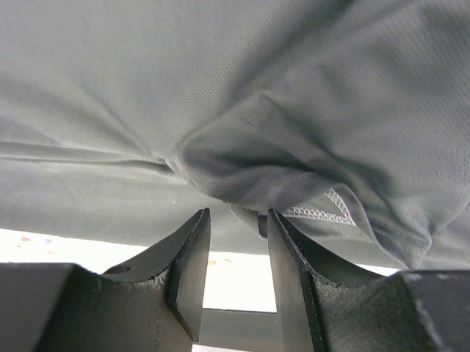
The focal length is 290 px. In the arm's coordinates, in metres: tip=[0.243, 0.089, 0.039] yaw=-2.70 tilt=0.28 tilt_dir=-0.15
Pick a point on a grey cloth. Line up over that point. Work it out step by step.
Grey cloth: pixel (320, 111)
Where the gripper would land: (245, 192)
Offset right in the image ~ 0.031 m
Offset up in the image ~ 0.052 m
Image right, in the arm's axes = (cos(yaw), sin(yaw)) = (cos(-2.70), sin(-2.70)) = (-0.904, -0.427)
Image up, in the arm's axes = (-sin(yaw), cos(yaw)) = (0.427, -0.904)
Move = offset right * image right + offset up * image up = 0.031 * (-0.904, -0.427) + 0.052 * (0.427, -0.904) = (-0.006, -0.060) m
New position = tip + move = (0.243, 0.089) + (-0.006, -0.060) = (0.237, 0.029) m
Length of the move = sqrt((-0.006)**2 + (-0.060)**2) = 0.060 m
Already lined up (within 0.02 m)? 0.060 >= 0.02, so no
